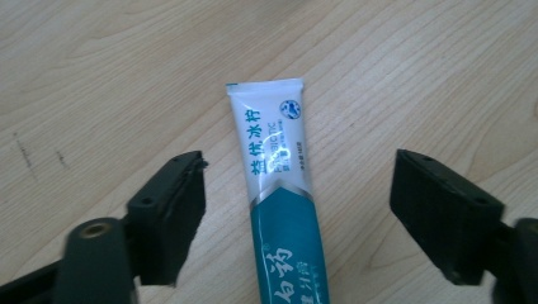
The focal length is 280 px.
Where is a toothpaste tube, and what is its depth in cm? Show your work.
Location: (265, 101)
Opposite edges: (249, 197), (310, 190)
Size in pixels = sqrt((310 - 249)^2 + (197 - 190)^2) = 61 px
Physical size ≈ 3.2 cm
Distance from the camera = focal length * physical size / size in pixels = 280 * 3.2 / 61 = 14.7 cm
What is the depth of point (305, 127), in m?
0.170
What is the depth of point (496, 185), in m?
0.152
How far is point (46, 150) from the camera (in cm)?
18.7
